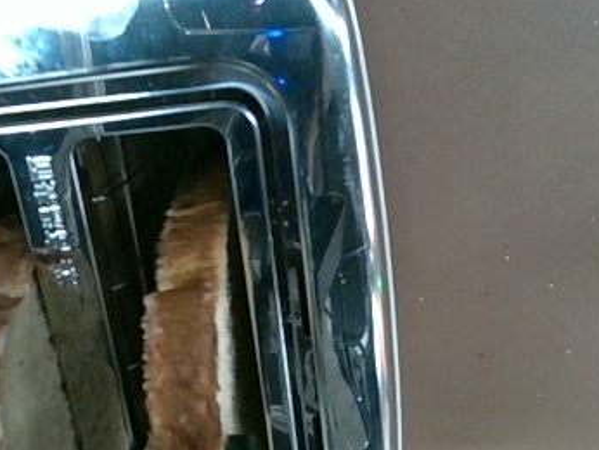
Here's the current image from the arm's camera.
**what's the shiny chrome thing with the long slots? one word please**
toaster

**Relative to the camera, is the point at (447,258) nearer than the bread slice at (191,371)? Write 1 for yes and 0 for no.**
0

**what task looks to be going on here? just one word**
toasting

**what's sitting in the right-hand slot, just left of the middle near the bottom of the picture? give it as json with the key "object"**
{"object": "bread slice"}

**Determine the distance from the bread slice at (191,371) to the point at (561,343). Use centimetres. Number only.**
28.4

